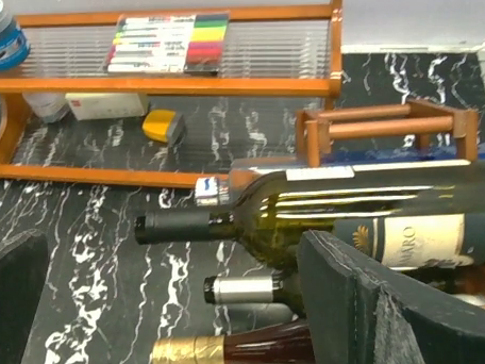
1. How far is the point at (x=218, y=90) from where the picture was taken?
0.514 metres.
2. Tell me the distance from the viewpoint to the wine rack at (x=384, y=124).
0.378 metres.
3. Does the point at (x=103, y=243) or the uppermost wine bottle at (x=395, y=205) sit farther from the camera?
The point at (x=103, y=243).
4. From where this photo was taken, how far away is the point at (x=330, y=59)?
0.515 metres.
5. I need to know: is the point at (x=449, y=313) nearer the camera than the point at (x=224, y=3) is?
Yes.
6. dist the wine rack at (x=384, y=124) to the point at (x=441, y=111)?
0.054 metres.
